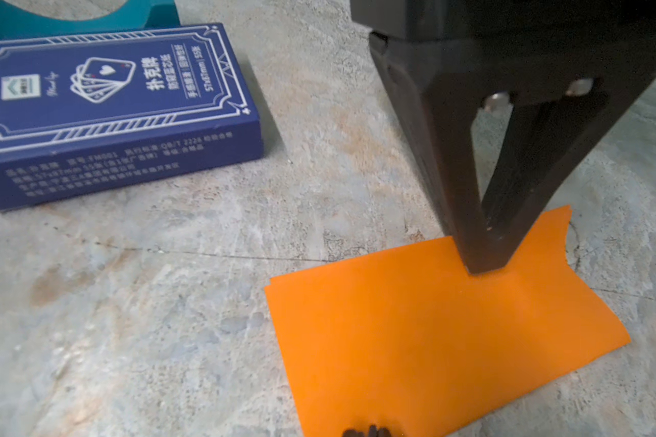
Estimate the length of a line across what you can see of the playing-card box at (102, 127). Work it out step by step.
True size: about 6.0 cm
Endpoints: (95, 35), (107, 188)
Size in the image = sqrt((107 - 95)^2 + (188 - 35)^2) = 153 px
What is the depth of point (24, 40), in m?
0.126
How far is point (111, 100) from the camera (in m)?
0.120
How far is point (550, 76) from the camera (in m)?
0.076
